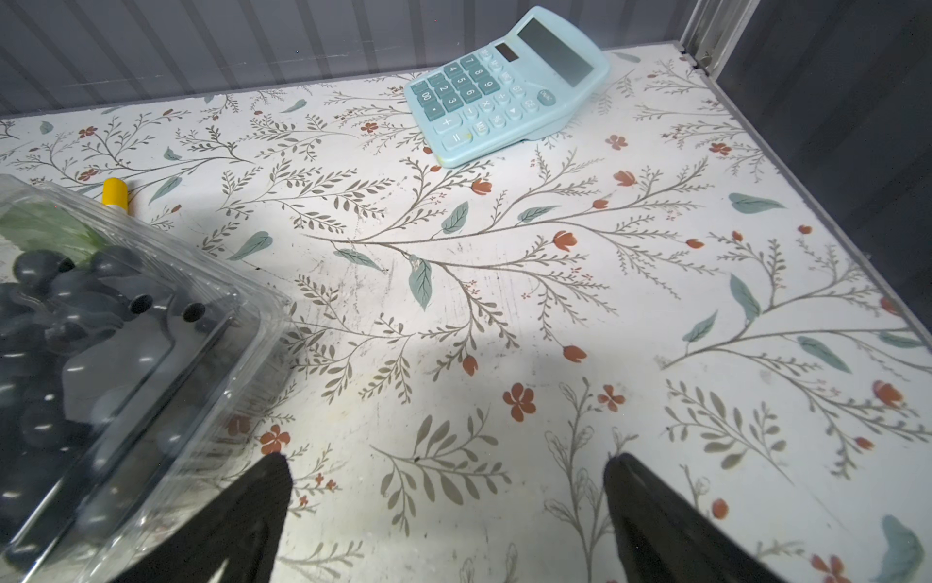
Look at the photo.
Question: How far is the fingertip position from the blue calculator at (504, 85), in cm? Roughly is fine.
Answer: About 29 cm straight-line.

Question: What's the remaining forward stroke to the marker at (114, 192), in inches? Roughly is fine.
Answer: Roughly 8 in.

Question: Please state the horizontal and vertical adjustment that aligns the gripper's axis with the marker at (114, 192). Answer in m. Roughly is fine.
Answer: It's 0.27 m left and 0.03 m up.

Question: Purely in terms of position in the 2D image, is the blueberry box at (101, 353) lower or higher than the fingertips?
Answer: The blueberry box at (101, 353) is higher in the 2D image.

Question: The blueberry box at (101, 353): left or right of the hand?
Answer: Left, I think.

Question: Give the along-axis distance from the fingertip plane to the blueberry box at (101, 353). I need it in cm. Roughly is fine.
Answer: Around 4 cm to go.

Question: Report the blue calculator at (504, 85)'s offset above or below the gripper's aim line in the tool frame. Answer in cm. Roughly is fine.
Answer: The gripper should go 11 cm up.

